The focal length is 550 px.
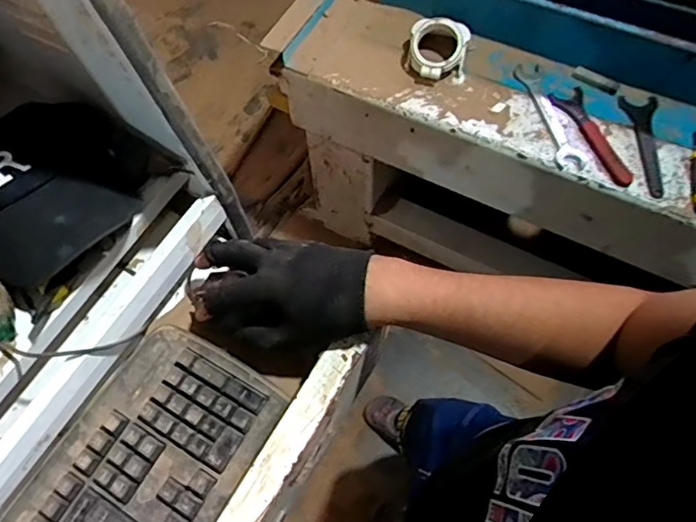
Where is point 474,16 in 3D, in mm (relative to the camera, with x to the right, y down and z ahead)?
(279, -542, 1226)

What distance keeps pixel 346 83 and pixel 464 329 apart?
84.8 centimetres

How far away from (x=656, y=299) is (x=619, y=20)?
804 millimetres

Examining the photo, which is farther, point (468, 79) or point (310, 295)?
point (468, 79)

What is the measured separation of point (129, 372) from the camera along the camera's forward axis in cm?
51.2

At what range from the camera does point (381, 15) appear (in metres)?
1.278

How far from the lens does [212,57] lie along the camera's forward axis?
88.93 inches

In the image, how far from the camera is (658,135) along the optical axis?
42.35 inches

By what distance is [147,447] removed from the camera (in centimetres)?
47.7

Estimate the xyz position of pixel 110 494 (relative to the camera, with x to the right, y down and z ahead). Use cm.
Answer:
(-20.3, 20.0, 46.0)

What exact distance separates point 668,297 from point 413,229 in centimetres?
111.8

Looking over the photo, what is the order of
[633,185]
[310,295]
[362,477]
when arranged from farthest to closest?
[362,477], [633,185], [310,295]

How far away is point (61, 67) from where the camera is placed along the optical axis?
53.3cm

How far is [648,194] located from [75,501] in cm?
102.1

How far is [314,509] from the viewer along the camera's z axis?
1463 millimetres

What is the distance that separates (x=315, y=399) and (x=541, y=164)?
0.799 metres

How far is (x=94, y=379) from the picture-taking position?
480mm

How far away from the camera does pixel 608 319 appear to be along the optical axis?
0.477m

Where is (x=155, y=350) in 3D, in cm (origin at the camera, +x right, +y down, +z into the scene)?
(-18.6, 8.6, 51.8)

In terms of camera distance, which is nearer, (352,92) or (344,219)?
(352,92)

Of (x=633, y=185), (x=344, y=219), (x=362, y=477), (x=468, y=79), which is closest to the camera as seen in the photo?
(x=633, y=185)

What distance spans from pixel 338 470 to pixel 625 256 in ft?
2.941

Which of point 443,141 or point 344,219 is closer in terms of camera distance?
point 443,141
